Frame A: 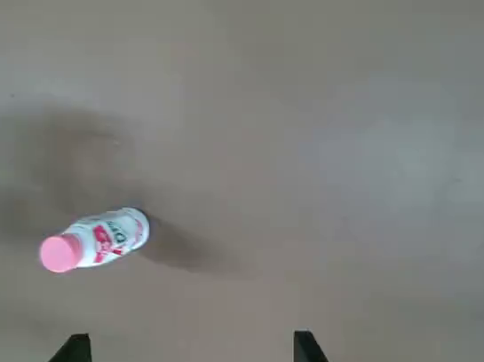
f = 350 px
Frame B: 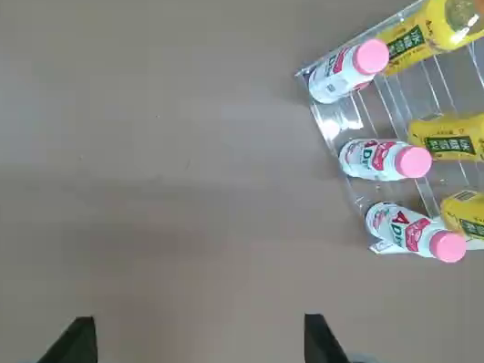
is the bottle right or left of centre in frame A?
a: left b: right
a: left
